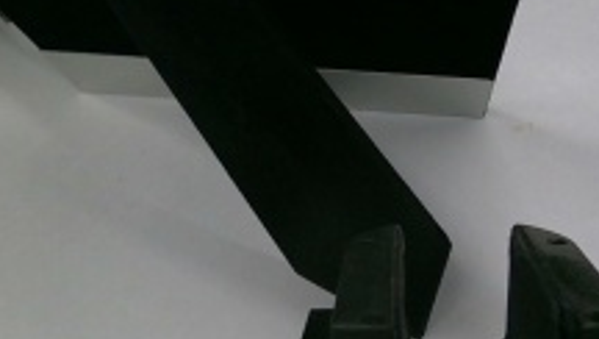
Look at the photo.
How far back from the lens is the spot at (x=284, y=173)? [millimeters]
166
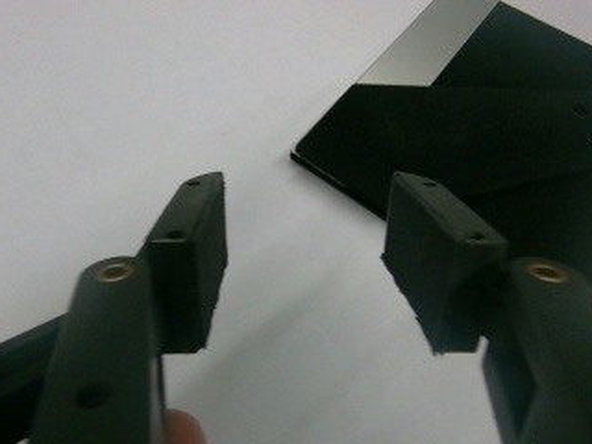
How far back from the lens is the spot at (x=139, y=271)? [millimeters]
73
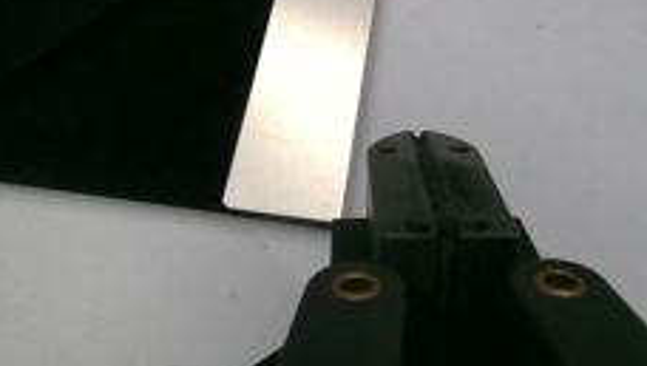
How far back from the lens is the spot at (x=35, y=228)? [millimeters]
152
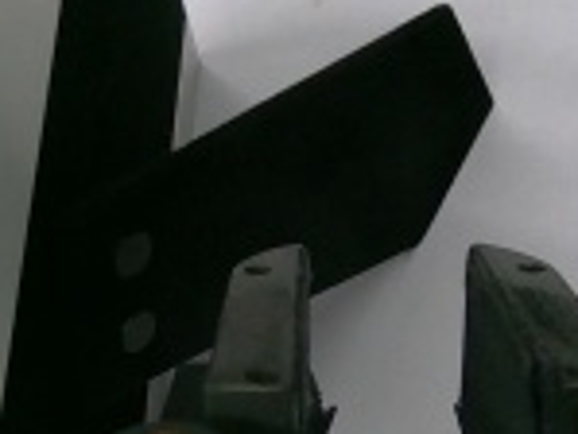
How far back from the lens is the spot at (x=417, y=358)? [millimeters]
223
